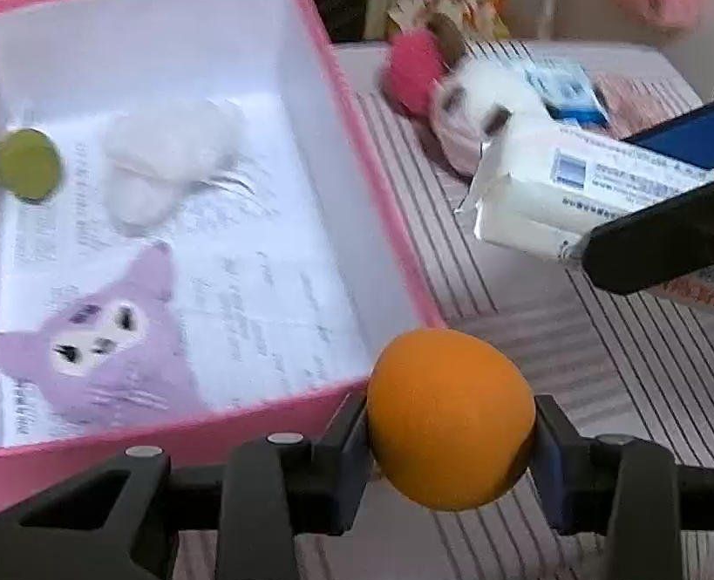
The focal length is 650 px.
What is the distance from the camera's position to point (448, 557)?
27.9cm

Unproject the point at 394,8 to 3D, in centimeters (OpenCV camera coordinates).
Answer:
(6.9, -60.4, 130.9)

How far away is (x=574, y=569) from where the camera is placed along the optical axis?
27.6 cm

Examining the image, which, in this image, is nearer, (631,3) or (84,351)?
(84,351)

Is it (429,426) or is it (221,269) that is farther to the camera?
(221,269)

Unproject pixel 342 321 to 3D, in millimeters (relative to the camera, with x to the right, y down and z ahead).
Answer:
(-8, 16, 344)

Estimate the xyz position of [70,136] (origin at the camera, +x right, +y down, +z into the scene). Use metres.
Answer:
(-0.199, -0.101, 0.406)

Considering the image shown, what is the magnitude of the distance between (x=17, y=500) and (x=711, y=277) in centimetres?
24.2

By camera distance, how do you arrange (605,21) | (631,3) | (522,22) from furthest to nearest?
1. (522,22)
2. (605,21)
3. (631,3)

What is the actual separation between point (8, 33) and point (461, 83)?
290mm

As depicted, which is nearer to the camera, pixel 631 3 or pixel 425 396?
pixel 425 396

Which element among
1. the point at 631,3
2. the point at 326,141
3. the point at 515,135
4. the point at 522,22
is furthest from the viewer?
the point at 522,22

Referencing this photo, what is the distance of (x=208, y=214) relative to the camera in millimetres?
380

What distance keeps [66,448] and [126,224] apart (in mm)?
208

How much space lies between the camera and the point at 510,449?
13.4 cm

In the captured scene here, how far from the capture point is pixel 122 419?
0.920 feet

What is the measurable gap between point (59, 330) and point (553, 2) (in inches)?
49.40

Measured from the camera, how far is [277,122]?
1.410 feet

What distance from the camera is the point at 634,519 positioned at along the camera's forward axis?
0.257 feet

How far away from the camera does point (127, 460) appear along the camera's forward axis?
0.102m

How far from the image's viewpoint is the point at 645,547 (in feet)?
0.230

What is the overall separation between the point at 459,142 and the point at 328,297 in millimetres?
124

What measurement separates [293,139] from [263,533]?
14.41 inches
